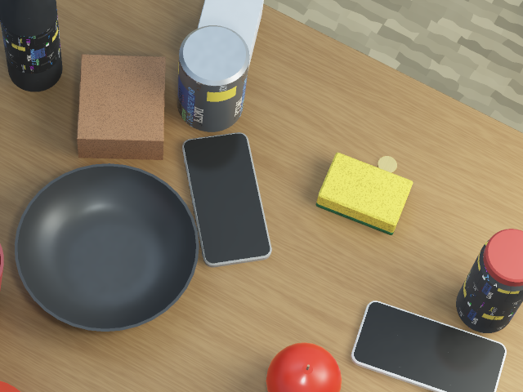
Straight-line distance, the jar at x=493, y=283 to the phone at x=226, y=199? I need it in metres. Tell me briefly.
They're about 0.31 m apart.

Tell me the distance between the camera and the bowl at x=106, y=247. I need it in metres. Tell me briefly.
It's about 1.53 m away.

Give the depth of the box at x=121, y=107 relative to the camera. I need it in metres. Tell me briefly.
1.55 m from the camera.

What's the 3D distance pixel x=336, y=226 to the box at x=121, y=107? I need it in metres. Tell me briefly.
Best guess: 0.26 m.

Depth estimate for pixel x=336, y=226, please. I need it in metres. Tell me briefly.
Roughly 1.56 m from the viewpoint.

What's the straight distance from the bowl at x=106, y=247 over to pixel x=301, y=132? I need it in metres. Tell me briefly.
That's roughly 0.26 m.

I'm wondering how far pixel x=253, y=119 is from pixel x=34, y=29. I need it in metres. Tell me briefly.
approx 0.27 m

